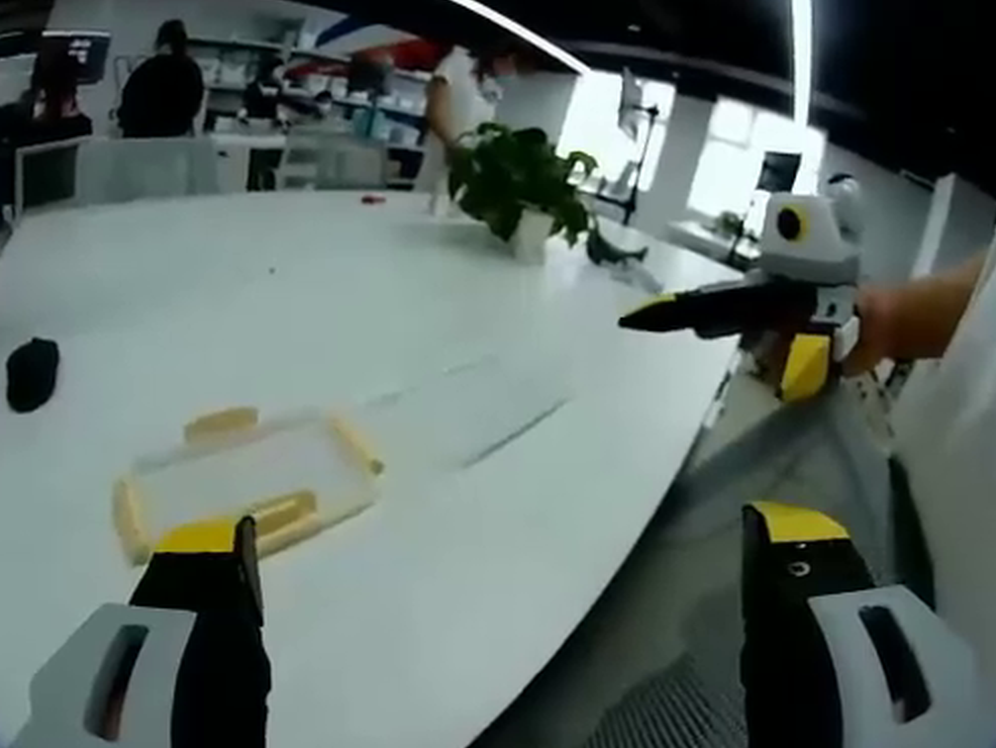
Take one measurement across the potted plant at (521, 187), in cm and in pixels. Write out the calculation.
Real size ~ 22.9 cm
Endpoints: (489, 227), (552, 150)
Size in pixels = sqrt((552 - 489)**2 + (227 - 150)**2) = 99 px
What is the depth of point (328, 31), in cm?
416.8
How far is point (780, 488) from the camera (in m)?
0.250
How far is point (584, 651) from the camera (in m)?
0.200
